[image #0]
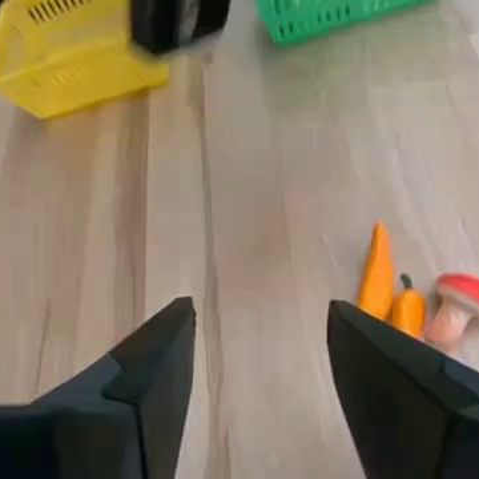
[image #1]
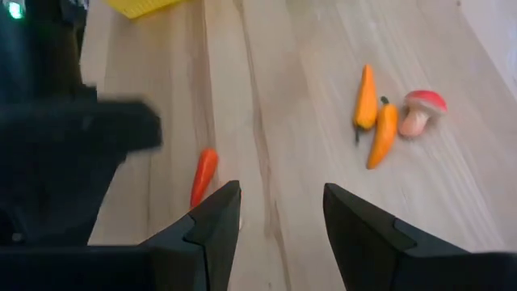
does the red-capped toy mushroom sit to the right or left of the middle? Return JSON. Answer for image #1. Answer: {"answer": "right"}
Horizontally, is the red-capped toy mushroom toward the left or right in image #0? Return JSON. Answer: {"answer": "right"}
